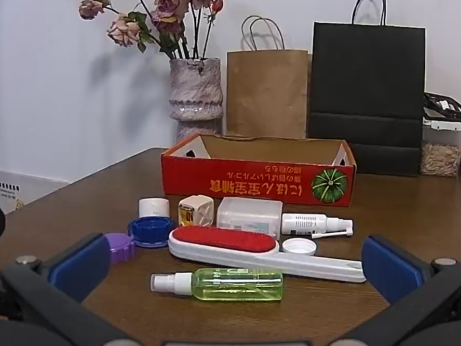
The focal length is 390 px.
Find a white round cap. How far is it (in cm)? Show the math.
Pixel: (299, 246)
Edge pixels: (282, 244), (317, 247)
Apparent size = sqrt((317 - 282)**2 + (247 - 244)**2) = 35 px
Real size ~ 4.2 cm
Depth = focal length * real size / apparent size = 390 * 4.2 / 35 = 46.8 cm
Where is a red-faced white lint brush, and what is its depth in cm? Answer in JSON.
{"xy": [236, 246], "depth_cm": 41.7}
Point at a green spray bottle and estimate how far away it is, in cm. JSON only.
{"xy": [221, 283], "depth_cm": 34.9}
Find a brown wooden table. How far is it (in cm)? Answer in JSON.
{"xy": [444, 238], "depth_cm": 48.0}
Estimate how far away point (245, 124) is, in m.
0.933
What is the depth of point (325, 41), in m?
0.805
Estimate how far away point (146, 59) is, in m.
1.044
